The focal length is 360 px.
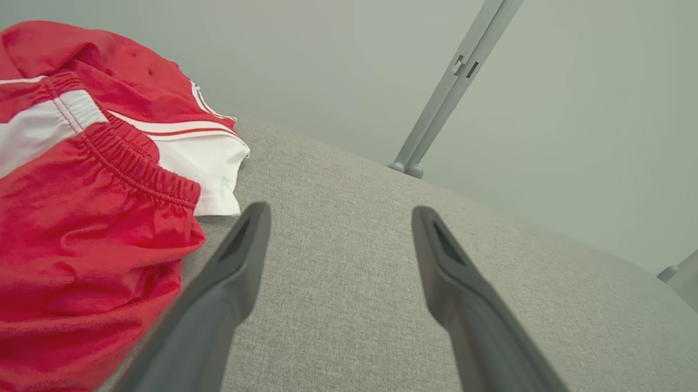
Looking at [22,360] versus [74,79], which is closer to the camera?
[22,360]

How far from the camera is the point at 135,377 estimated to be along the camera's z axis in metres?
0.055

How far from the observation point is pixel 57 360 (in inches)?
5.68

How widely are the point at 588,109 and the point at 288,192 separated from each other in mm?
746

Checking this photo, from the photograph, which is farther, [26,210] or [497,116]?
[497,116]

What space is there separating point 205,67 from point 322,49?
229 mm

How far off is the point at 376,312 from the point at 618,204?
3.132 ft

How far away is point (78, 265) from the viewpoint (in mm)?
155

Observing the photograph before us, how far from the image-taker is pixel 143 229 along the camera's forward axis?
0.195m

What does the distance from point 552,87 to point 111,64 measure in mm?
776

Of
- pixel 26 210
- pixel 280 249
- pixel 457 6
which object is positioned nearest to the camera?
pixel 26 210

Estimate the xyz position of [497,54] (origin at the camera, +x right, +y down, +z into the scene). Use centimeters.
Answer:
(28.8, -27.6, 70.7)

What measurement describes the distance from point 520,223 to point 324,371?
0.412m

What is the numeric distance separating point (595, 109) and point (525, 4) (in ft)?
0.956

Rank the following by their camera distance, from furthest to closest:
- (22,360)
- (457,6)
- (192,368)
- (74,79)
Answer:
(457,6) > (74,79) > (22,360) > (192,368)

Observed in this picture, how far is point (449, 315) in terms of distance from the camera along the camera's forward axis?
0.262 ft

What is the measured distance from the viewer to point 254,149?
367mm

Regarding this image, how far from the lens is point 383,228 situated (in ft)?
1.144

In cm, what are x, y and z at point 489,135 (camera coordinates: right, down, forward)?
(30.8, -13.3, 80.6)

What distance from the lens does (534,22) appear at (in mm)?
675

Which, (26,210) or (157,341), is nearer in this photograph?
(157,341)

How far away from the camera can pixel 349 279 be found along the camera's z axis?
0.278 meters

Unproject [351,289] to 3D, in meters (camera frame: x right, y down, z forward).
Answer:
(0.002, 0.071, 0.271)
